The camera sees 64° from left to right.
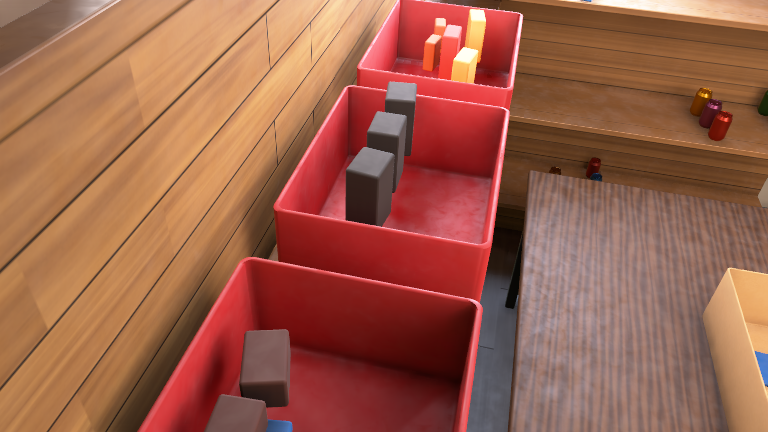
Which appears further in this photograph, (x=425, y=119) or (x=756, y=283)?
(x=756, y=283)

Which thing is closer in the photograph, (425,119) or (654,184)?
(425,119)

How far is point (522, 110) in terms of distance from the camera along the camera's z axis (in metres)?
2.475

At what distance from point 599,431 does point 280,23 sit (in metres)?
1.221

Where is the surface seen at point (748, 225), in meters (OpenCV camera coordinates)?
(1.304, 0.034, 2.212)

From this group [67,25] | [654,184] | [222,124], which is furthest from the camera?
[654,184]

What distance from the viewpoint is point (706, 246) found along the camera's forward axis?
83.13 inches

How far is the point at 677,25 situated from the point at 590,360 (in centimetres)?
150.0

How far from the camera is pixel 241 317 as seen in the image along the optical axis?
93.6 cm

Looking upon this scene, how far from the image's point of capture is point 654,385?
1.656 meters

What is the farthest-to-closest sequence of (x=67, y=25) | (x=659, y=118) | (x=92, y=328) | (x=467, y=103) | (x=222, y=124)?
(x=659, y=118)
(x=467, y=103)
(x=222, y=124)
(x=92, y=328)
(x=67, y=25)

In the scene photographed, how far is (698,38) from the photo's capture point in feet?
8.103

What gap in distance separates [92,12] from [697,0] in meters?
2.187

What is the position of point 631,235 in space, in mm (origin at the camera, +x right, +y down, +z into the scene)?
(856, 67, 2140)

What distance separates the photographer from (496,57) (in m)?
1.819

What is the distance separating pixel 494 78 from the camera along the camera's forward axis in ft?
5.943

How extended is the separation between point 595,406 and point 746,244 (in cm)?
96.5

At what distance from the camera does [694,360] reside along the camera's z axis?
1727 millimetres

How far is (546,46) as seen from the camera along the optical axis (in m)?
2.626

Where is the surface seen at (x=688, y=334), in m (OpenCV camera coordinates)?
(0.887, 0.345, 1.801)

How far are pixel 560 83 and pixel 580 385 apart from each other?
1472 mm

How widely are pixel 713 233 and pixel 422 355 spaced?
5.375 ft

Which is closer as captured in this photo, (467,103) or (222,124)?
(222,124)
